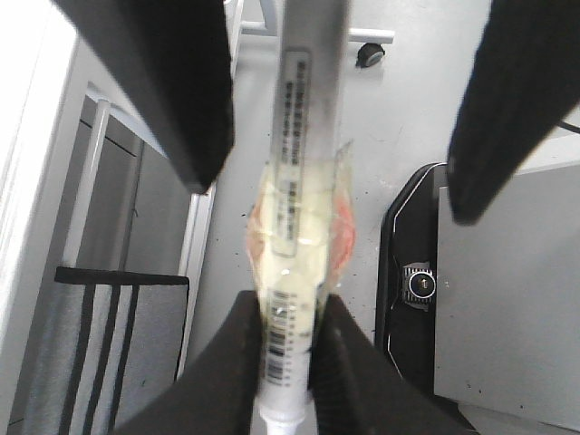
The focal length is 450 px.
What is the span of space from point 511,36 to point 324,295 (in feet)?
0.214

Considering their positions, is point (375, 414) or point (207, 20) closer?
point (375, 414)

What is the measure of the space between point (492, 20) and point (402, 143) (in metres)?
1.009

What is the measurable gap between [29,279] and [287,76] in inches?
8.68

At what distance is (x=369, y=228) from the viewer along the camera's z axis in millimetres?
1017

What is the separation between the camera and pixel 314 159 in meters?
0.091

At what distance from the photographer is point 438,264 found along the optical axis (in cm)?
82.5

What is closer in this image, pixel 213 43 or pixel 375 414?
pixel 375 414

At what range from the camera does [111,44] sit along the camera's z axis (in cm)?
6.9

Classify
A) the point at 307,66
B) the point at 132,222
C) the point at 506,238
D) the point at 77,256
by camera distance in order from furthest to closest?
the point at 132,222, the point at 506,238, the point at 77,256, the point at 307,66

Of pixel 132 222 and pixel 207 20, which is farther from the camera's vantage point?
pixel 132 222

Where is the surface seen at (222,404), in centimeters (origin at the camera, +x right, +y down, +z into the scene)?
(-1.0, 3.1, 6.7)

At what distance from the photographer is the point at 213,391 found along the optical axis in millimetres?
71

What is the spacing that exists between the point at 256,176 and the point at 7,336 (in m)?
0.849

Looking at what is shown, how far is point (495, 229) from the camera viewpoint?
2.155 feet

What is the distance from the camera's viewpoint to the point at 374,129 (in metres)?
1.066

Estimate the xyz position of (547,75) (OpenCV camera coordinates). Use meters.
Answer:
(0.035, -0.017, 0.061)

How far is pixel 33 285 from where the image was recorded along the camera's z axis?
25.5 centimetres

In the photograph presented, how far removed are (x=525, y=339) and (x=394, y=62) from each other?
73.6 cm

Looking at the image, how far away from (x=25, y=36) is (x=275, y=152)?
21.0cm

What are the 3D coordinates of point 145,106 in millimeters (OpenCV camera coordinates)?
(-25, -16, 79)

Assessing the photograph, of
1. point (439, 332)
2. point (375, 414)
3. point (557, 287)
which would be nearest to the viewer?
point (375, 414)

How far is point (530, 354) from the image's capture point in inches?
21.78
